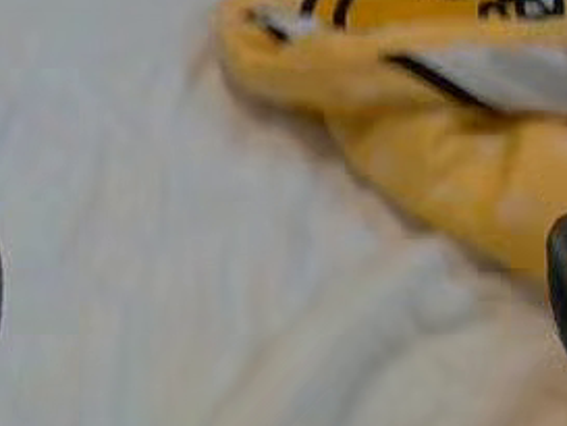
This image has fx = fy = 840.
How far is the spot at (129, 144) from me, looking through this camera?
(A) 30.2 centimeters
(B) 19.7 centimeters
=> A
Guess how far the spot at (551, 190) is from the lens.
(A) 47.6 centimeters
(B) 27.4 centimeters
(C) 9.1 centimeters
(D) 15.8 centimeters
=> B
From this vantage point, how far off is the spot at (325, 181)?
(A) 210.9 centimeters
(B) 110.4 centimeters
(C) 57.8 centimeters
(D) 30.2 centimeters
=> D
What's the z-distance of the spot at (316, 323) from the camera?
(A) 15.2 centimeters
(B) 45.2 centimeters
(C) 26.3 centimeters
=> C
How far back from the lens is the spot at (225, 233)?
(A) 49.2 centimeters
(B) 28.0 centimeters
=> B
